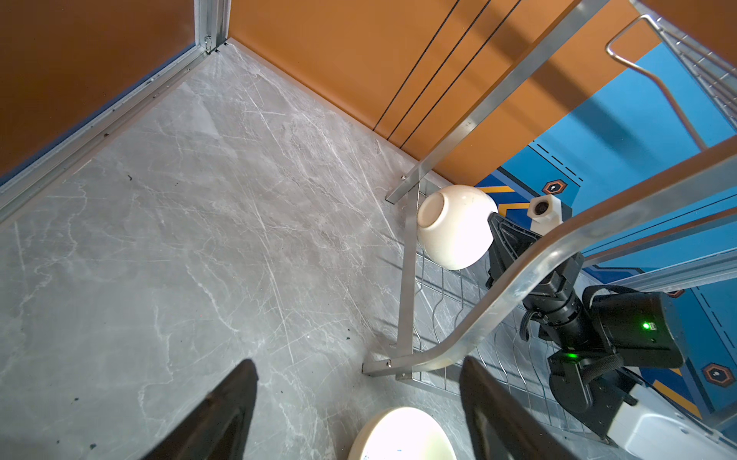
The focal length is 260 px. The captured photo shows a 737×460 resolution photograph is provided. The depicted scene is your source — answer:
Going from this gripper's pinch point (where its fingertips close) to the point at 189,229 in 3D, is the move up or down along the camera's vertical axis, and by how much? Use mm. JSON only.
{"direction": "up", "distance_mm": 47}

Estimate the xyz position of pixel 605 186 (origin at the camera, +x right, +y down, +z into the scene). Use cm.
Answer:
(53.1, -8.0, 55.8)

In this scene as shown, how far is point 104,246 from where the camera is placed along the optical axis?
0.243 m

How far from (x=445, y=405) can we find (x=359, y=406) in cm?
12.8

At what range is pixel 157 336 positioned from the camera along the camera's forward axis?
23.3cm

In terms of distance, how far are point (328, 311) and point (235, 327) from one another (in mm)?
103

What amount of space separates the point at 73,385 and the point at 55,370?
0.017 m

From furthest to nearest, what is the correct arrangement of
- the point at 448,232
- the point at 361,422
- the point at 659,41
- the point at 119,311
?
the point at 659,41 → the point at 448,232 → the point at 361,422 → the point at 119,311

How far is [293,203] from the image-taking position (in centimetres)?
36.4

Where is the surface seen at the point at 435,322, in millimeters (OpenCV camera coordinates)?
(113, 137, 391)

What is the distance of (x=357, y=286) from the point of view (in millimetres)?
355

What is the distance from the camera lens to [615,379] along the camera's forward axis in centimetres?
28.9

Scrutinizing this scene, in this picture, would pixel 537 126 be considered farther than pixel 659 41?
Yes

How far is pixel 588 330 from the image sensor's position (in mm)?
301

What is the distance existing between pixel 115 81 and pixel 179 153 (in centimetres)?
12.5

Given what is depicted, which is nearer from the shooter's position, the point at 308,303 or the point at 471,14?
the point at 308,303

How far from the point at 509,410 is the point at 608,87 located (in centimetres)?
57.7

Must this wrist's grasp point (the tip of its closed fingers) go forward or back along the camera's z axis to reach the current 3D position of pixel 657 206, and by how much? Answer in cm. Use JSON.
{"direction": "forward", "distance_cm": 3.7}

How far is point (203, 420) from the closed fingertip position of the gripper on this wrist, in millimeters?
50

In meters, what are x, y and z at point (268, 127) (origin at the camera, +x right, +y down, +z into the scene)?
(-0.144, -0.145, 0.402)

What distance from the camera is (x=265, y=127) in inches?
15.76

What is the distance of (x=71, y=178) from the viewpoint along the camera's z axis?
25.4cm

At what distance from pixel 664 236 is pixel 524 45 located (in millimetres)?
357

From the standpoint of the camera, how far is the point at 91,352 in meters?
0.209

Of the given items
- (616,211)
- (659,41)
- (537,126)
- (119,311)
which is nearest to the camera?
(616,211)

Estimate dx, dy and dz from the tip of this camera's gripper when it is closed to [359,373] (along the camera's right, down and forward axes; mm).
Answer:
(-1, 112, 209)
